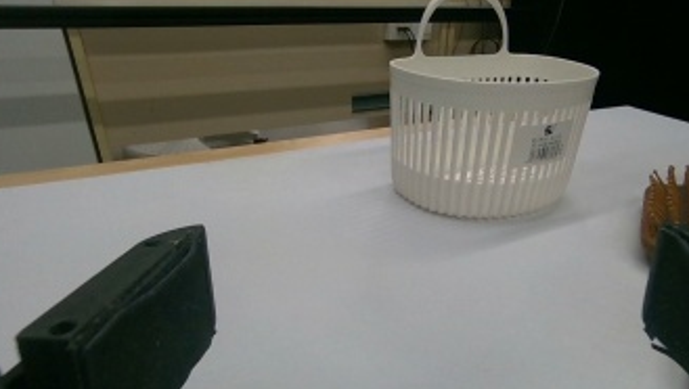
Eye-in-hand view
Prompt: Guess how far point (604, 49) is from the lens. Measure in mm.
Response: That's 1158 millimeters.

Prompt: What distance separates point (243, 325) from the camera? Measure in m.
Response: It's roughly 0.230 meters from the lens.

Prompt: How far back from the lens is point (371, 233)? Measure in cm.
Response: Depth: 31.4 centimeters.

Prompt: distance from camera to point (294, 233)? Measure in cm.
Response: Point (294, 233) sits about 31.5 centimeters away.

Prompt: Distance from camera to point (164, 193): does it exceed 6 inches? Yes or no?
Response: yes

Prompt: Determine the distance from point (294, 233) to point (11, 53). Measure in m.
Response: It's about 1.202 meters.

